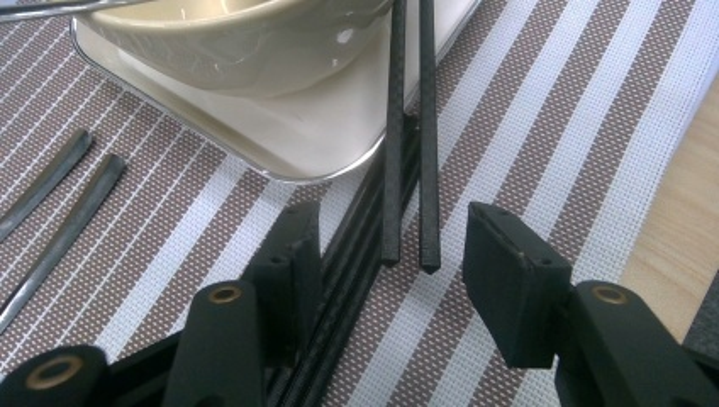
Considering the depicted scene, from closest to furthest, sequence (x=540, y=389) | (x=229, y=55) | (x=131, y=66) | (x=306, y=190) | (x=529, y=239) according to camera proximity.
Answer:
1. (x=529, y=239)
2. (x=229, y=55)
3. (x=540, y=389)
4. (x=306, y=190)
5. (x=131, y=66)

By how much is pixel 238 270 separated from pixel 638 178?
0.505 ft

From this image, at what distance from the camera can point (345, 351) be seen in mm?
127

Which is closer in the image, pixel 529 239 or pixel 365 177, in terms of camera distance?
pixel 529 239

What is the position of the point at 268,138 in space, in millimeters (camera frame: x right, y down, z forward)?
(-37, -27, 150)

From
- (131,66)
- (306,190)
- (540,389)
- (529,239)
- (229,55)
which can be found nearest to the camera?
(529,239)

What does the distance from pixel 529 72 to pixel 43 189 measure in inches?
8.30

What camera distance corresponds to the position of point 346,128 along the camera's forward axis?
0.149 metres

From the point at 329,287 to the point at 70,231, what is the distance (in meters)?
0.110

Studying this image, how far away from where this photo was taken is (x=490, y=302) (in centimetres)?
8.2

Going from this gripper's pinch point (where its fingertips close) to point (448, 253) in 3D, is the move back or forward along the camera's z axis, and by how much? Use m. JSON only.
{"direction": "forward", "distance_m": 0.022}

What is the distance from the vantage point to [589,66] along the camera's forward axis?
0.152 metres

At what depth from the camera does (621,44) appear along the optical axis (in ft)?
0.504

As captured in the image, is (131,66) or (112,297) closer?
(112,297)

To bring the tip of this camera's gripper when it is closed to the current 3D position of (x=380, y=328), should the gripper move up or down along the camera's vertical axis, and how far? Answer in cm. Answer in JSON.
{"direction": "down", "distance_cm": 3.7}

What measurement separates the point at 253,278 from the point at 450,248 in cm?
8.4

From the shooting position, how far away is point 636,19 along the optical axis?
15.6 centimetres

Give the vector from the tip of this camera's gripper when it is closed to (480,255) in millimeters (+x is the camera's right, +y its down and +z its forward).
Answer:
(19, 5, -27)

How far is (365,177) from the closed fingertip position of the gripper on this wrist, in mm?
35

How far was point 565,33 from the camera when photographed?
6.18 inches

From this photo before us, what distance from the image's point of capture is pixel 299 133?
0.491 feet

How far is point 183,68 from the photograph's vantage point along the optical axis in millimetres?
106

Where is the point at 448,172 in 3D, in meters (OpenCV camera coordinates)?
(0.035, -0.012, 0.143)

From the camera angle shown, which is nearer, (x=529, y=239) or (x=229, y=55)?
(x=529, y=239)

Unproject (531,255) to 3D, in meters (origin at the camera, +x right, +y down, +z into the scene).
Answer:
(0.033, 0.010, 0.070)

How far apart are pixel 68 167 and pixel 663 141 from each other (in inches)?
9.52

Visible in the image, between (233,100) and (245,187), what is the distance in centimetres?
3.9
